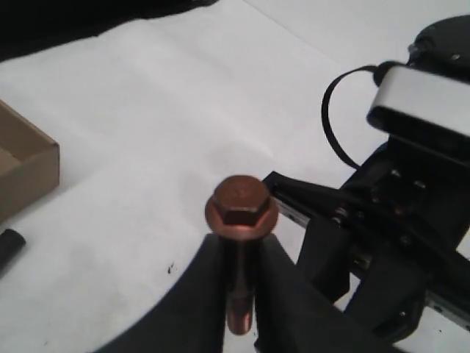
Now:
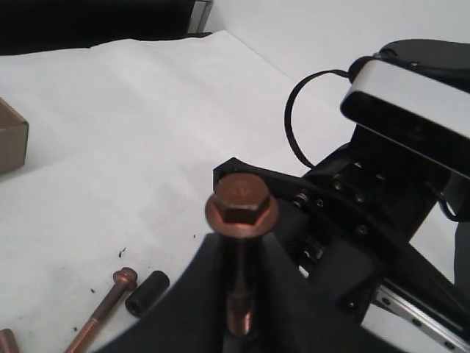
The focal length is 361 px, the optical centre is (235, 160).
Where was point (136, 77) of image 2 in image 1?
[152, 64]
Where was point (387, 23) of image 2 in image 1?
out of view
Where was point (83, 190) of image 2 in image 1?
[121, 203]
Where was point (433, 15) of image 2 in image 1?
out of view
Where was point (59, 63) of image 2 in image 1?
[70, 59]
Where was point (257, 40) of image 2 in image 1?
[269, 2]
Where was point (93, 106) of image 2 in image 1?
[114, 105]
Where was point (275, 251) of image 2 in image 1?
on the gripper
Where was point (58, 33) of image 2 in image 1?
[62, 22]
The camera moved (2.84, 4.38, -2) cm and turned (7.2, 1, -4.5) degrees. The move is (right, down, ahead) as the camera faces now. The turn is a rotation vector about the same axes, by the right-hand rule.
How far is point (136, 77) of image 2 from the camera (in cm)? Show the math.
Same point in image 1: (152, 64)
Lens distortion: small
With the camera's turn undone = (152, 64) rotated by (-7.2, -1, 4.5) degrees = (153, 105)
Disparity in y = 105 − 77 = 28 px
Pixels from centre = 105 − 160 = -55 px
Depth = (focal length × move down − pixels from centre × move ahead) / disparity = (361 × 4.38 − (-55) × (-2)) / 28 = (1581.18 − 110) / 28 = 1471.18 / 28 = 52.5 cm
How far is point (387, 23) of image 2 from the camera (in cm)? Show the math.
Same point in image 1: out of view, so can't triangulate
Depth ≈ 64.4 cm
